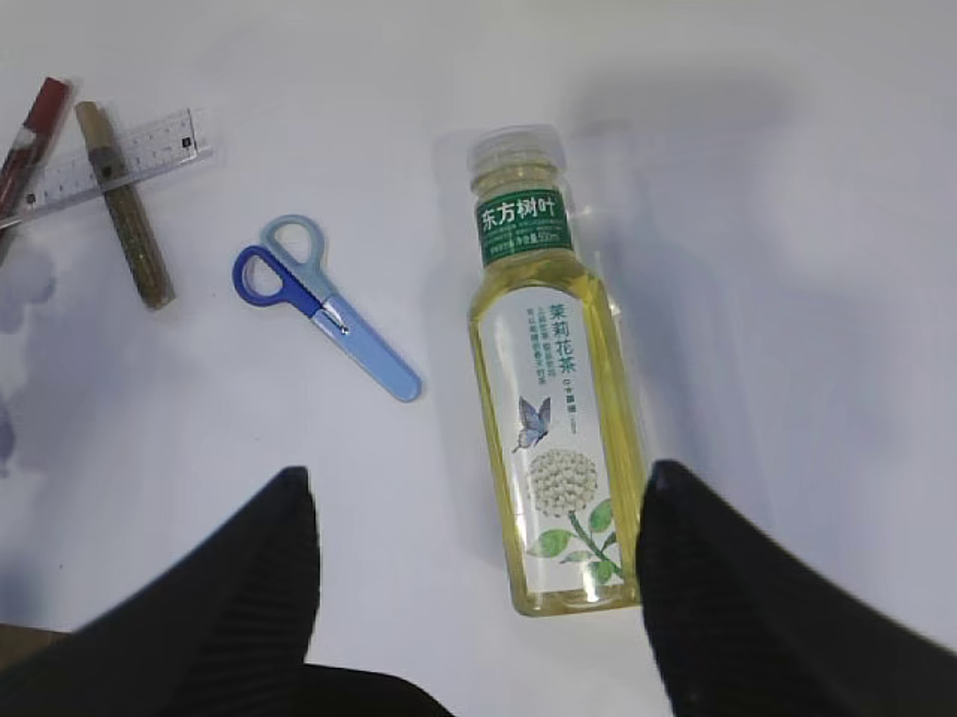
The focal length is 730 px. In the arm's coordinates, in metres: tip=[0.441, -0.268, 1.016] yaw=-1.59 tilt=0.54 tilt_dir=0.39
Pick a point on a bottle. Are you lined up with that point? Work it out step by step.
Bottle: at (552, 423)
Where the gripper would land: (566, 424)
Error right in the picture ~ -0.006 m
Error up in the picture ~ 0.000 m
Picture right, in the arm's axes = (cos(yaw), sin(yaw)) = (cos(-1.59), sin(-1.59)) = (-0.019, -1.000)
Picture up, in the arm's axes = (-sin(yaw), cos(yaw)) = (1.000, -0.019)
Move = error right * picture right + error up * picture up = -0.006 * (-0.019, -1.000) + 0.000 * (1.000, -0.019) = (0.000, 0.006) m
Target = tip + move = (0.441, -0.268) + (0.000, 0.006) = (0.441, -0.262) m
Distance to move = sqrt(0.000**2 + 0.006**2) = 0.006 m
Lined up (within 0.02 m)? 0.006 < 0.02, so yes
